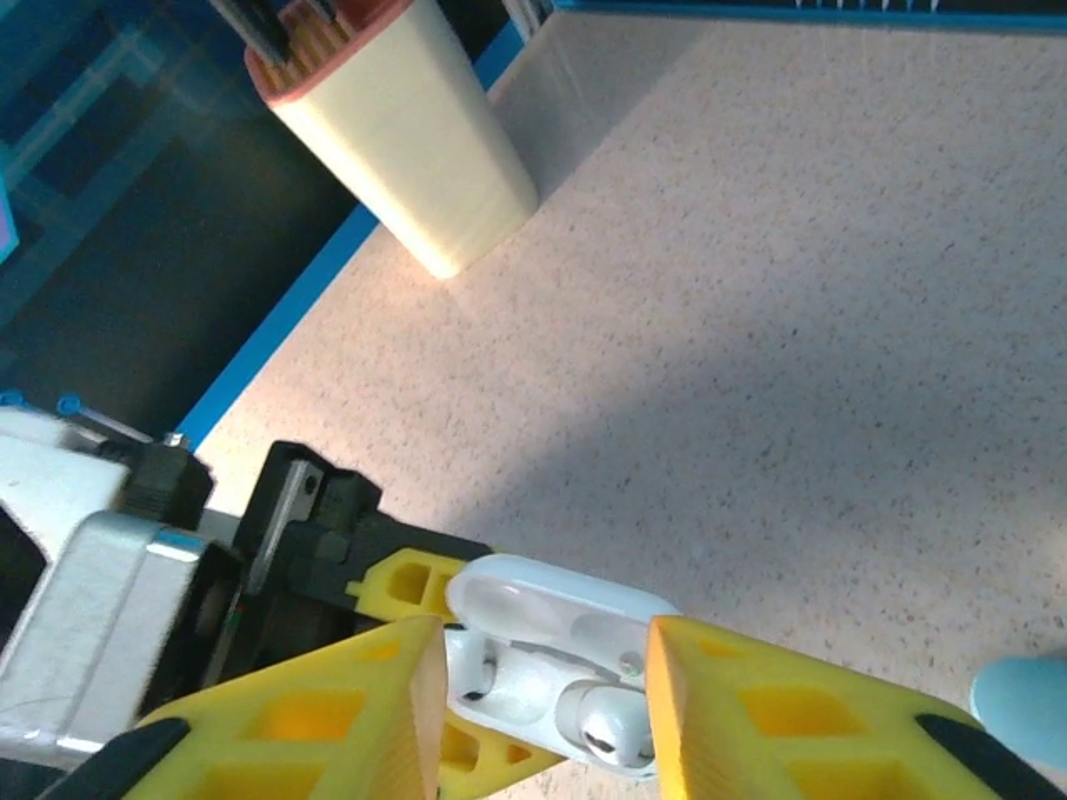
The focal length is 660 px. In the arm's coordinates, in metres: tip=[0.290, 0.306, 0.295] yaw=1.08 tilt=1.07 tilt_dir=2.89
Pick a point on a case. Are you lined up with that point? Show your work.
Case: pixel (559, 625)
Going straight down, the gripper lands at: (782, 761)
Error right in the image ≈ -0.019 m
Error up in the image ≈ 0.016 m
Image right, in the arm's axes = (cos(yaw), sin(yaw)) = (cos(1.08), sin(1.08)) = (0.471, 0.882)
Image up, in the arm's axes = (-sin(yaw), cos(yaw)) = (-0.882, 0.471)
Move = error right × image right + error up × image up = -0.019 × (0.471, 0.882) + 0.016 × (-0.882, 0.471) = (-0.023, -0.009) m
New position = tip + move = (0.290, 0.306) + (-0.023, -0.009) = (0.267, 0.297) m
Distance to move = √((-0.023)² + (-0.009)²) = 0.025 m
Lined up (within 0.02 m)? 0.025 ≥ 0.02, so no
